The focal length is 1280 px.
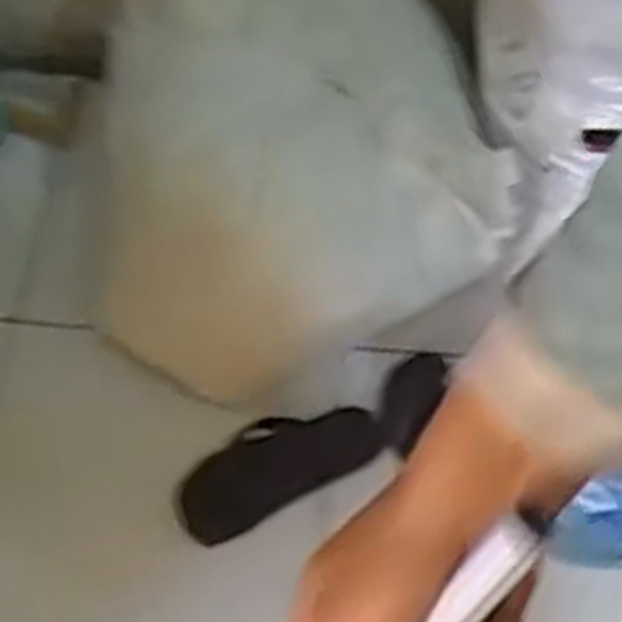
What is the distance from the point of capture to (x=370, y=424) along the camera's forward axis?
141.3cm

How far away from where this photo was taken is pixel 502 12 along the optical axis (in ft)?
3.97

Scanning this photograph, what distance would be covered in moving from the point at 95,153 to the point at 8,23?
0.19m

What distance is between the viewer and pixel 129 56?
4.140 ft

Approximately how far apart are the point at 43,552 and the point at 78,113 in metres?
0.54

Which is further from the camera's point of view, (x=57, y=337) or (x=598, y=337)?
(x=57, y=337)

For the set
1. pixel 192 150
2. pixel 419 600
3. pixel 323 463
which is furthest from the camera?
pixel 323 463

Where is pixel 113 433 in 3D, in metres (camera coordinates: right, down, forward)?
(-0.215, 0.132, 1.437)

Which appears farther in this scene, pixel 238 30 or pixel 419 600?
pixel 238 30

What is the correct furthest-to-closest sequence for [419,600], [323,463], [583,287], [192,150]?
[323,463], [192,150], [419,600], [583,287]

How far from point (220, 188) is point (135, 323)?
0.17 metres

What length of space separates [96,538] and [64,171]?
46.8 cm

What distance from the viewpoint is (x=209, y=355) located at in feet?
4.56

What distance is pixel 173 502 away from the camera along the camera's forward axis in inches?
55.31

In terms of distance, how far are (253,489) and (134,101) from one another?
0.43 meters

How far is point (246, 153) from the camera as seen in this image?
125.5 centimetres

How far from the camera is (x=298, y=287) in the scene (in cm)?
127.6

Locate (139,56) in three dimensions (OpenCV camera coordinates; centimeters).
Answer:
(-17.0, -25.2, 126.1)

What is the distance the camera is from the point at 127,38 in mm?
1271

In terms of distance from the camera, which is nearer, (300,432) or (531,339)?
(531,339)

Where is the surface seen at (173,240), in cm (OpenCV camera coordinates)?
(-13.4, -7.0, 126.3)

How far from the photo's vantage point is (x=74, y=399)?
144.8 centimetres

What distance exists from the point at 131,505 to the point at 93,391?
0.451 feet
